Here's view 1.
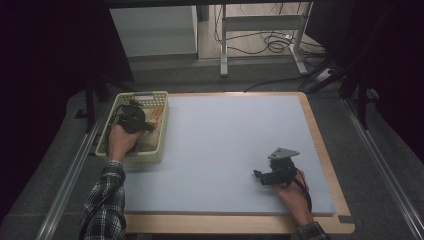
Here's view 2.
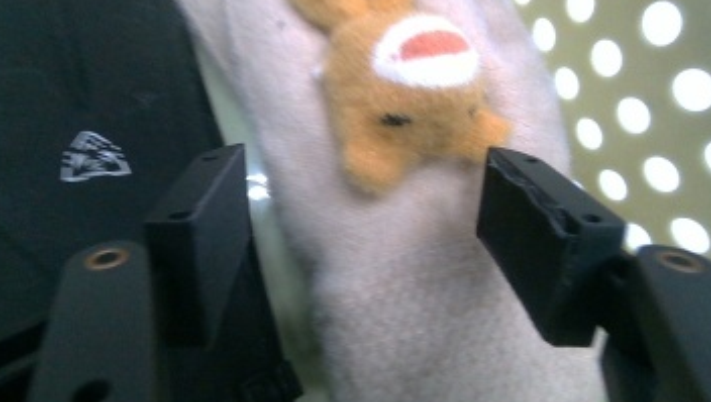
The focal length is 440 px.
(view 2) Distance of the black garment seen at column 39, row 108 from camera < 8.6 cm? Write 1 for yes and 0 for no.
0

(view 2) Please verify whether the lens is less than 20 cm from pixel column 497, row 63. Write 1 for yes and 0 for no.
1

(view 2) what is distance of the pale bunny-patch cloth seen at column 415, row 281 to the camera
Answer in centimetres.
About 10.6 cm

